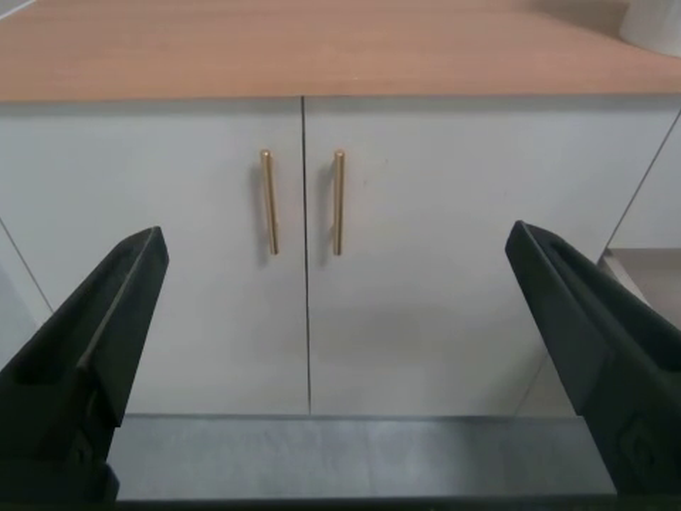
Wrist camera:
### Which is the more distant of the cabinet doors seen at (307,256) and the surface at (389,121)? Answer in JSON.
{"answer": "cabinet doors seen at (307,256)"}

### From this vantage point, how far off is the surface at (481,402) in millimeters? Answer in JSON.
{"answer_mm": 896}

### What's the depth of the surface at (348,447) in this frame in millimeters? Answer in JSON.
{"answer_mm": 950}

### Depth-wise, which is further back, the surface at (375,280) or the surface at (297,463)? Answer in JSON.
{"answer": "surface at (297,463)"}

